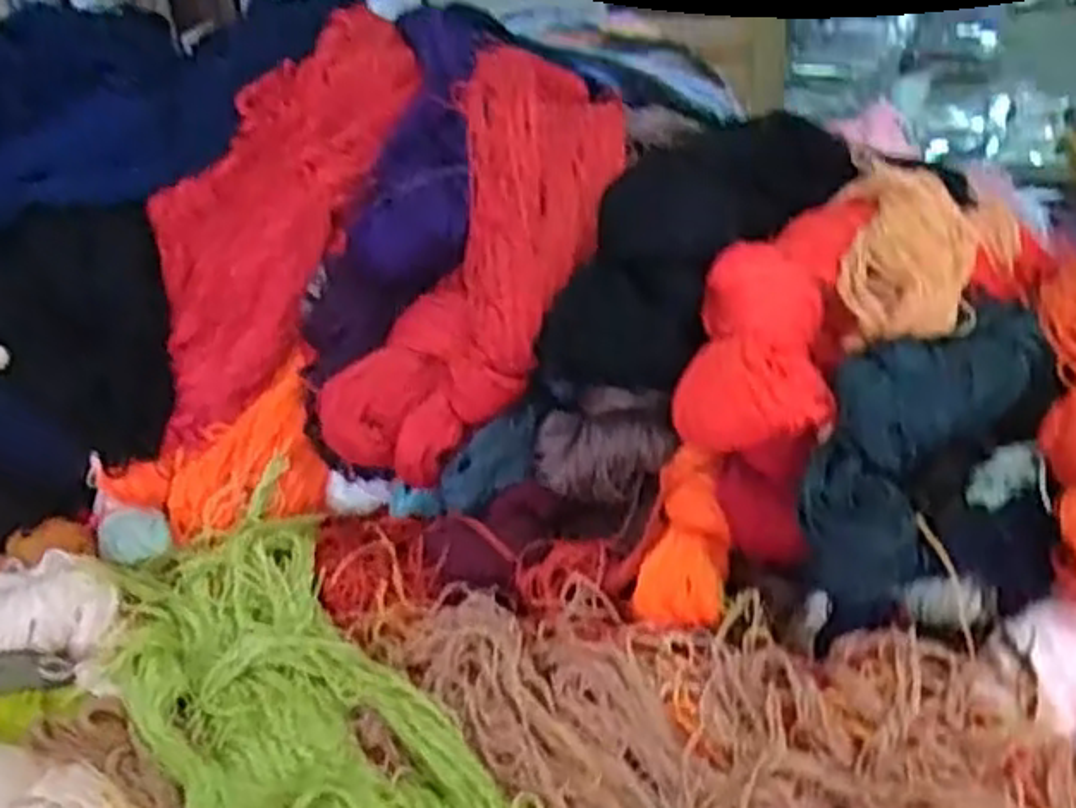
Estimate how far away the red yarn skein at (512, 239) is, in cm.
69.9
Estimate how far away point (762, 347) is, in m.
0.575
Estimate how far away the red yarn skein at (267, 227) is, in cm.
77.5
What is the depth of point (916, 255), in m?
0.627
